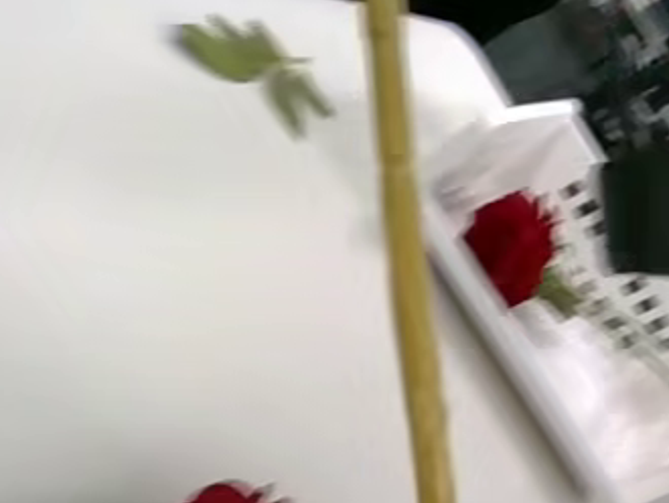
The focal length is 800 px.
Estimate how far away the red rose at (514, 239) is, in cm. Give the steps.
True size ≈ 7.9 cm
Edges: (490, 203), (540, 277)
Size in pixels = sqrt((540 - 490)^2 + (277 - 203)^2) = 89 px
Distance = focal length * true size / size in pixels = 800 * 7.9 / 89 = 71.0 cm
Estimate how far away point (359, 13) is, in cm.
84.0
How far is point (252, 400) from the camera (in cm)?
46.9
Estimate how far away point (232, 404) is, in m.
0.455
